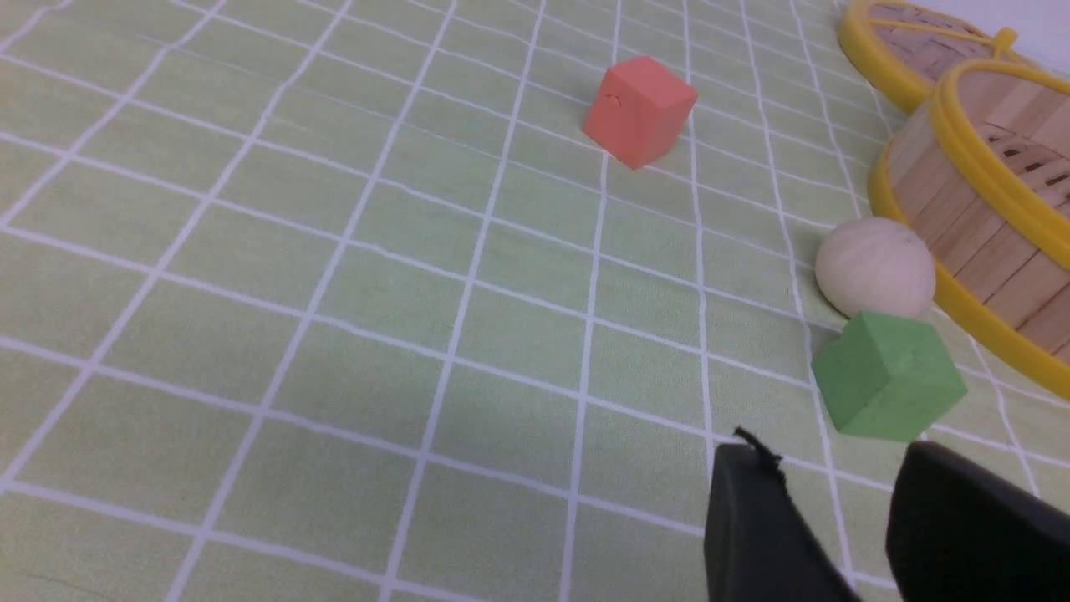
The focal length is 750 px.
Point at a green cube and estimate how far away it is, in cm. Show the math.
Position in the image: (886, 373)
Edge pixels: (832, 421), (937, 333)
Size in pixels = sqrt((937 - 832)^2 + (421 - 333)^2) = 137 px
Physical size: about 5.2 cm
Distance from the camera = focal length * physical size / size in pixels = 750 * 5.2 / 137 = 28.5 cm
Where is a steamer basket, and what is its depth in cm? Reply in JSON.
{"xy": [971, 170], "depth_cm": 35.3}
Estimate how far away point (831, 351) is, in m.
0.301
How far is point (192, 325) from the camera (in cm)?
23.2
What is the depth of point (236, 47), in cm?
33.0
